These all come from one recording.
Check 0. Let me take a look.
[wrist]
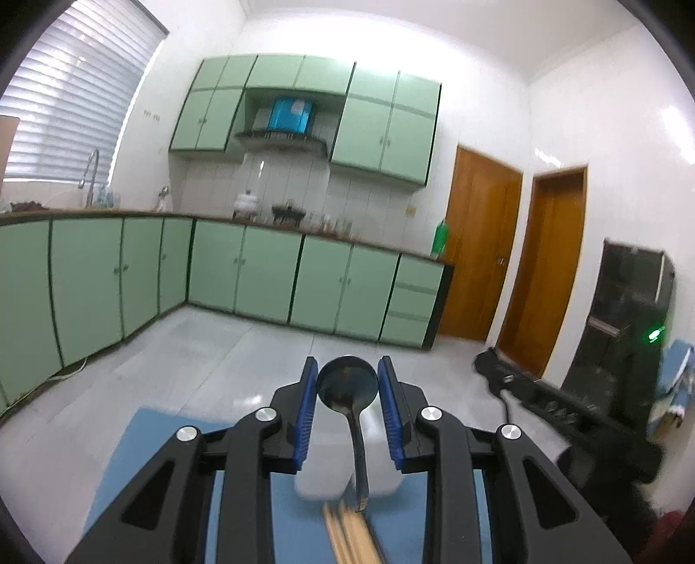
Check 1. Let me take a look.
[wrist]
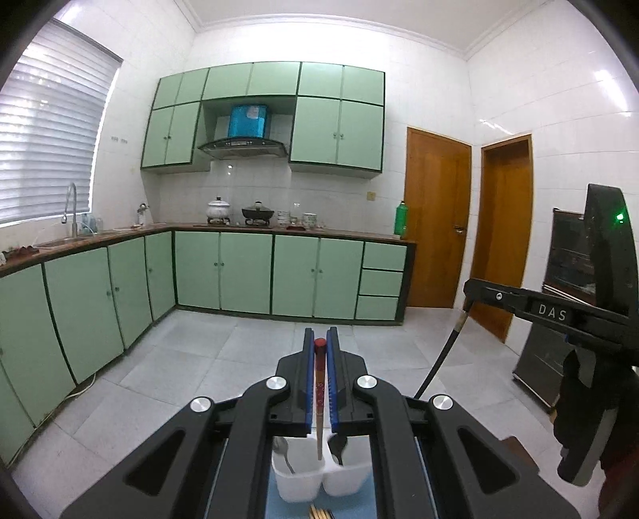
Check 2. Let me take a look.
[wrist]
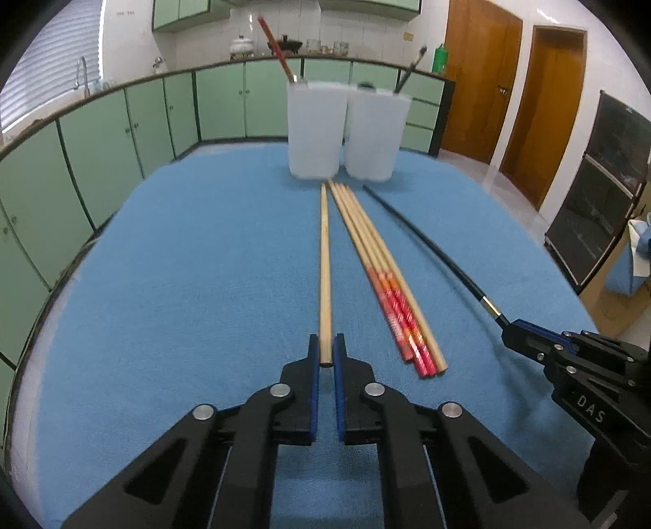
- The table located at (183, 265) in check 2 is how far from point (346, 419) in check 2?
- ~0.6 ft
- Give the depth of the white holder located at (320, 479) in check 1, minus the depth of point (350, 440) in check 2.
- 0.6 ft
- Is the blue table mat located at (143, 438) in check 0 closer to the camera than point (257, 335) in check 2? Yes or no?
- no
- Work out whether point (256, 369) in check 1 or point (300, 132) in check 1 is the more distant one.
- point (300, 132) in check 1
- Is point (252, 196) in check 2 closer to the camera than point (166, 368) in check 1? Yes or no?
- yes
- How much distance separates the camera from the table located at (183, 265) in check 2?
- ~0.6 ft
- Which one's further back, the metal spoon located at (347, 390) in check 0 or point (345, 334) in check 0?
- point (345, 334) in check 0
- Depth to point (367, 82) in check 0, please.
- ~5.4 ft
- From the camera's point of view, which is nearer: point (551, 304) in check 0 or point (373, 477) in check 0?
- point (373, 477) in check 0
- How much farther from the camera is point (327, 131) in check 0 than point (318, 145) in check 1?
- 1.1 ft
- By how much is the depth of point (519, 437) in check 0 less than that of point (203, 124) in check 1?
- 5.7 ft
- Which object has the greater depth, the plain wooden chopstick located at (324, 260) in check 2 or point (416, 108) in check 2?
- point (416, 108) in check 2
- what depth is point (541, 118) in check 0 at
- ~6.2 ft
